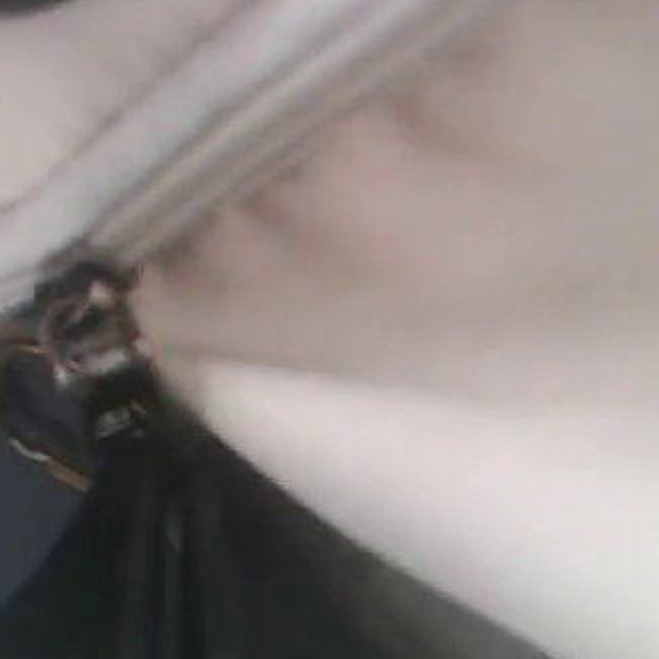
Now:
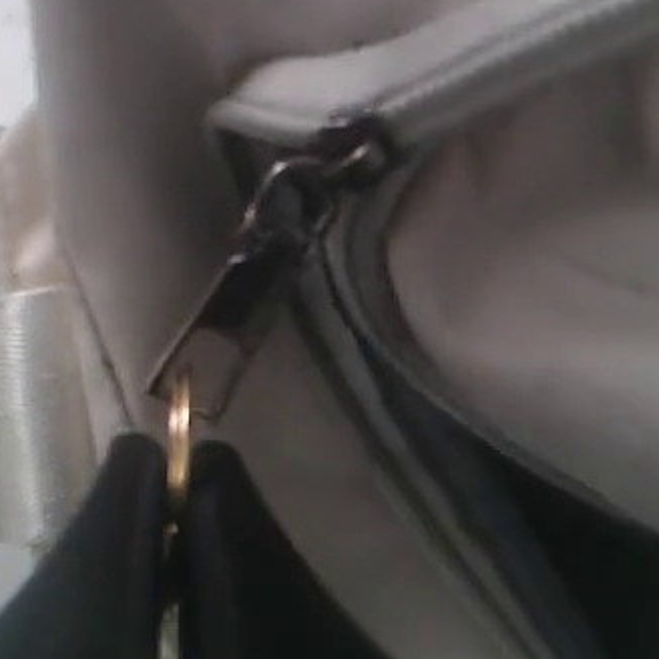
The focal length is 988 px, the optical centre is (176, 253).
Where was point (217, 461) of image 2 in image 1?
on the gripper
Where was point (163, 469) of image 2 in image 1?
on the gripper
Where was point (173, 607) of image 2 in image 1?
on the gripper
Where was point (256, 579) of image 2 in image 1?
on the gripper
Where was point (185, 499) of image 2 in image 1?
on the gripper
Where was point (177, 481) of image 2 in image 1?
on the gripper
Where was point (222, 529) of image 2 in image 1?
on the gripper
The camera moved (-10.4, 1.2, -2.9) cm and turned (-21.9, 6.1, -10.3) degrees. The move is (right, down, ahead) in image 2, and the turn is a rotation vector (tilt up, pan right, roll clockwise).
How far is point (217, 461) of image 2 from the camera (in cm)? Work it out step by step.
In image 1: it moves with the camera, so can't triangulate
Depth ~ 10.9 cm
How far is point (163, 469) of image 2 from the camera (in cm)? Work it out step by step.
In image 1: it moves with the camera, so can't triangulate
Depth ~ 10.7 cm
